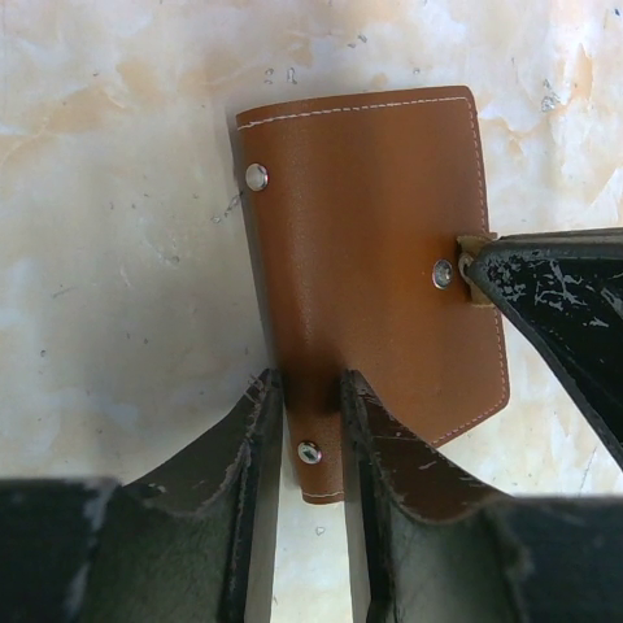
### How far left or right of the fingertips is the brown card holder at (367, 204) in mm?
right 16 millimetres

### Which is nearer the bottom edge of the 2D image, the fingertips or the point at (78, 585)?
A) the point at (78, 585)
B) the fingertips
A) the point at (78, 585)

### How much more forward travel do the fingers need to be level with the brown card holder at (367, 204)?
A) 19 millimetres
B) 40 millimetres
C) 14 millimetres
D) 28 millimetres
B) 40 millimetres

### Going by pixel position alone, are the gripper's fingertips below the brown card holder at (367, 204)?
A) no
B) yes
B) yes

